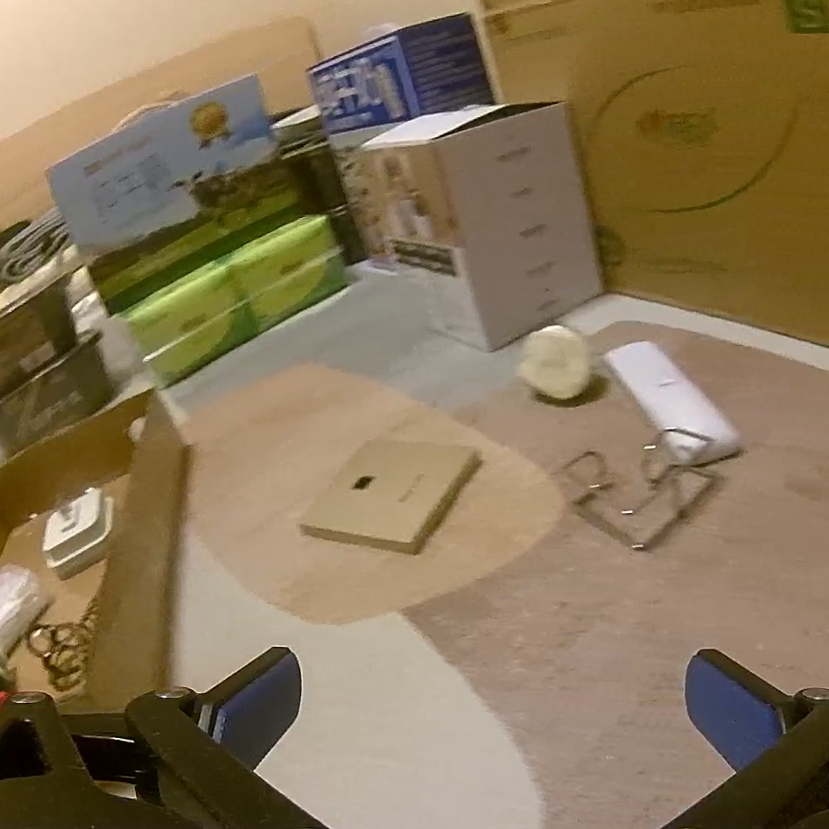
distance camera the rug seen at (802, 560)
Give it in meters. 0.288 m.
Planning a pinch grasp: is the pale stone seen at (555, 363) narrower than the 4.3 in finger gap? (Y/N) Y.
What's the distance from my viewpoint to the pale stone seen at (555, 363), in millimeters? 430 mm.
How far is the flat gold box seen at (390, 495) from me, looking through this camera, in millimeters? 390 mm.
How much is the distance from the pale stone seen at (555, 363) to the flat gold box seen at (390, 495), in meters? 0.141 m.
